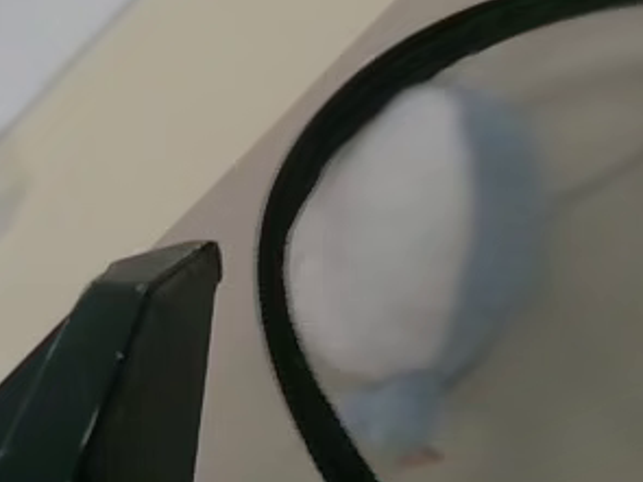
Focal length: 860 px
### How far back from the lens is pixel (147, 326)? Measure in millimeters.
77 millimeters.

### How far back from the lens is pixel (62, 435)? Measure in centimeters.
6.5 centimeters.

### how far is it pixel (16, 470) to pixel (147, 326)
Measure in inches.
0.7 inches.

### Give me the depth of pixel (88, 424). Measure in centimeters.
6.6 centimeters.

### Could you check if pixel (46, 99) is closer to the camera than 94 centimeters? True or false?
True.

